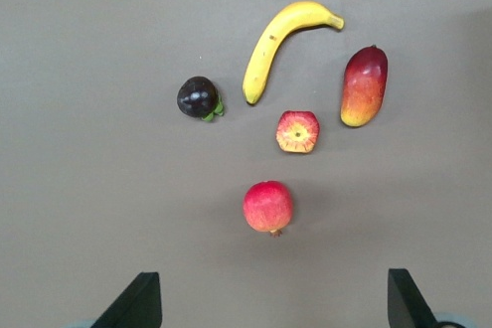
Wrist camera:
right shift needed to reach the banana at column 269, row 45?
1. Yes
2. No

2. No

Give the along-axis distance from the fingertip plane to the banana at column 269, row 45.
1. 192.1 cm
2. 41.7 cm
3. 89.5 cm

2. 41.7 cm

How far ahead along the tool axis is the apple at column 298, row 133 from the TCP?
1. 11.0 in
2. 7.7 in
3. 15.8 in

3. 15.8 in

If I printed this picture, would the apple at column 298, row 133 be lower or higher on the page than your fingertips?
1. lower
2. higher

2. higher

